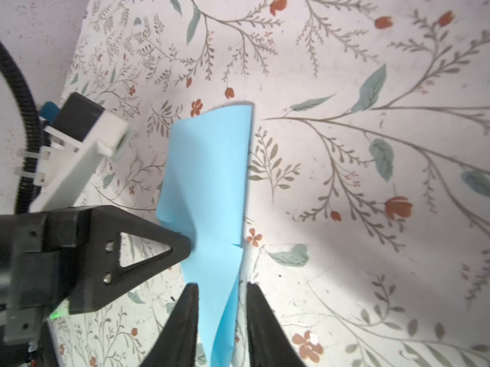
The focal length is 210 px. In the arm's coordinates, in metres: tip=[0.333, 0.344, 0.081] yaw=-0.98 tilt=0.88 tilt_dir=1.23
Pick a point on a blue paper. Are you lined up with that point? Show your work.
Blue paper: at (200, 208)
Where the gripper would land, going straight down: (271, 270)
Gap right in the image ≈ -0.063 m
Gap up in the image ≈ 0.044 m
Image right, in the arm's axes = (cos(yaw), sin(yaw)) = (cos(-0.98), sin(-0.98)) = (0.557, -0.830)
Image up, in the arm's axes = (-sin(yaw), cos(yaw)) = (0.830, 0.557)
Move = gap right × image right + gap up × image up = -0.063 × (0.557, -0.830) + 0.044 × (0.830, 0.557) = (0.001, 0.077) m
Target = tip + move = (0.333, 0.344) + (0.001, 0.077) = (0.334, 0.421) m
Length of the move = √(0.001² + 0.077²) = 0.077 m
Lined up (within 0.02 m)? 0.077 ≥ 0.02, so no
